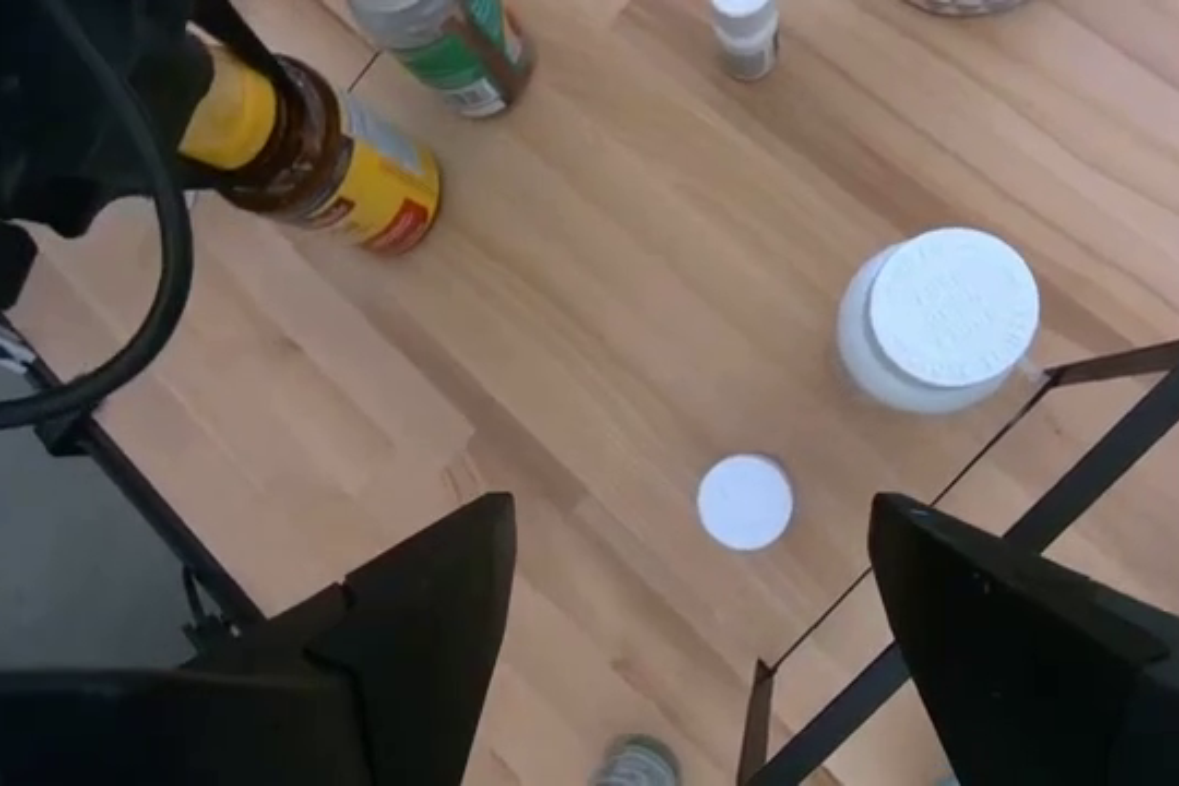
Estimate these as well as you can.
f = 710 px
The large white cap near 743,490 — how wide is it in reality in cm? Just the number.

3.8

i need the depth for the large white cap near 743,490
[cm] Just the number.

28.8

